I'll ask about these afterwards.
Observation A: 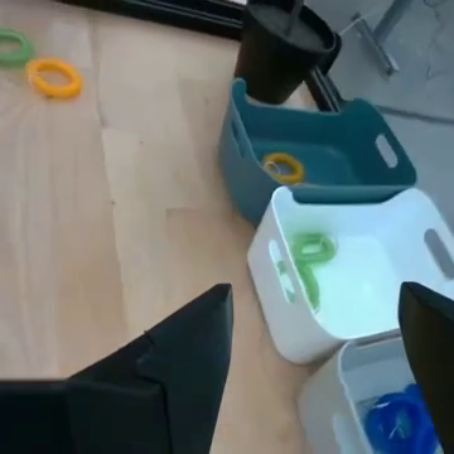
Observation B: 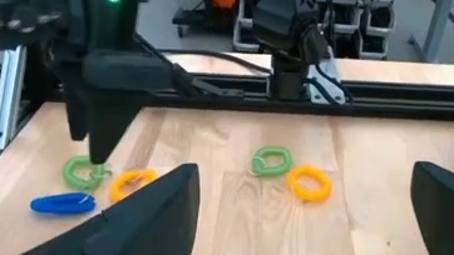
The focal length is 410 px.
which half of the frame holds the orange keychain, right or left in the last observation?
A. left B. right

B

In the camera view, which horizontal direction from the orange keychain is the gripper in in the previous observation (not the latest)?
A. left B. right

B

